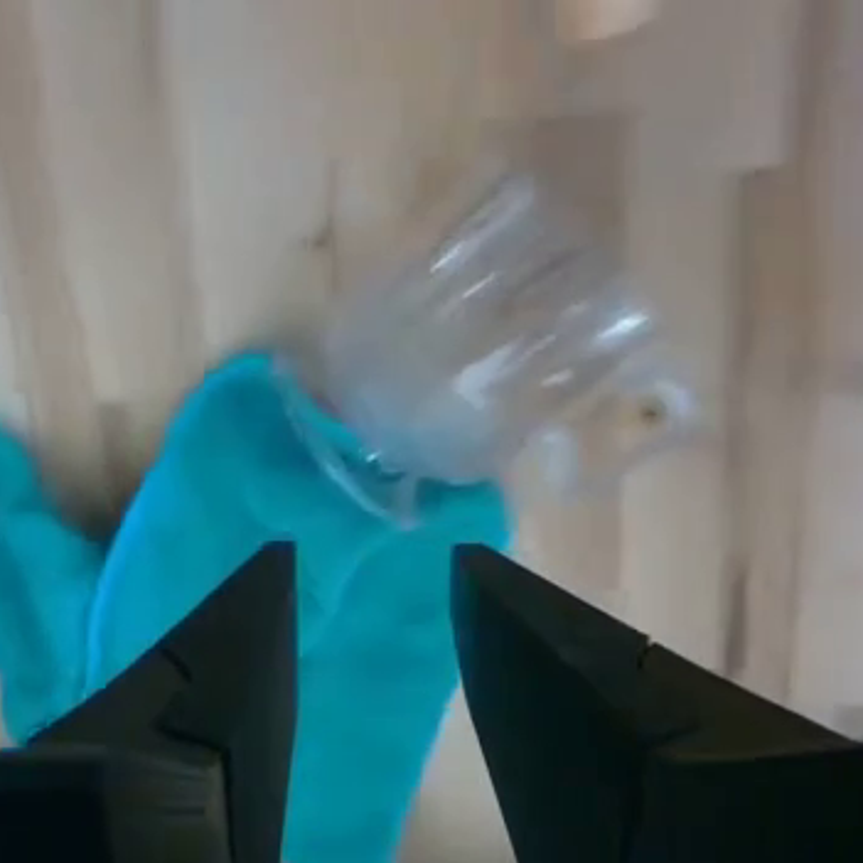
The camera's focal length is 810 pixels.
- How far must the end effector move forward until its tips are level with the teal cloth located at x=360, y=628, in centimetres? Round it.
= 15
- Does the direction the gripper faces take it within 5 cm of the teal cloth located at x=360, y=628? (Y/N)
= N
